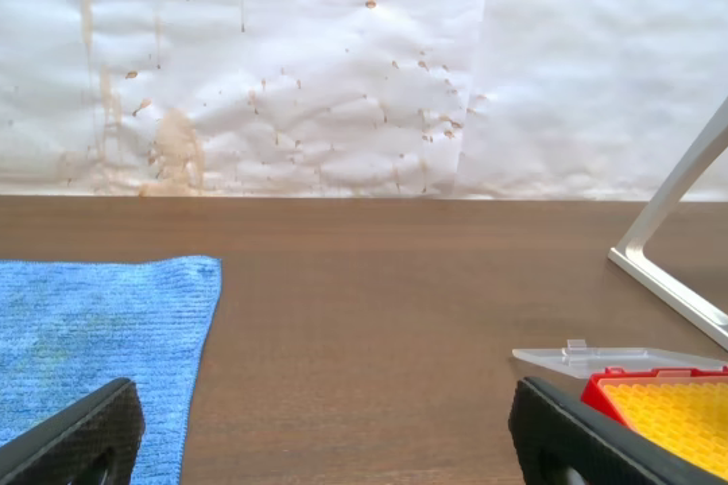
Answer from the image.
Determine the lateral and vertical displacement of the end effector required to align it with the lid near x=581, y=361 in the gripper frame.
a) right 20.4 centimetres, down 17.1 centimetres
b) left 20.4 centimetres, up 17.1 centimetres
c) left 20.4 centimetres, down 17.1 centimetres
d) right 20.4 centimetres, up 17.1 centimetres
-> a) right 20.4 centimetres, down 17.1 centimetres
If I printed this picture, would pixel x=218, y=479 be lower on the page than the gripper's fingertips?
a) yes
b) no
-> a) yes
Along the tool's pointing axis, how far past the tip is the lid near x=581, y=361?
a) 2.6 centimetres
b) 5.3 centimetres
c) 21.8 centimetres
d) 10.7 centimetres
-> c) 21.8 centimetres
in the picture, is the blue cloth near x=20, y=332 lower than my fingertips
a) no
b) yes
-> a) no
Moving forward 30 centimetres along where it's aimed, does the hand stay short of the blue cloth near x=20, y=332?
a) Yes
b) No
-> b) No
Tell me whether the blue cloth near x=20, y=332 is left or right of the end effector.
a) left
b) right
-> a) left
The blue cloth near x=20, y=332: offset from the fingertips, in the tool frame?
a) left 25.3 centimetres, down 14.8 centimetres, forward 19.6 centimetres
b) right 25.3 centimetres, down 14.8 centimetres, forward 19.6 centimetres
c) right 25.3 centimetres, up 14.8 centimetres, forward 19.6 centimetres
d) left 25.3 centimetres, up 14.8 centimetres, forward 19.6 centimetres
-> a) left 25.3 centimetres, down 14.8 centimetres, forward 19.6 centimetres
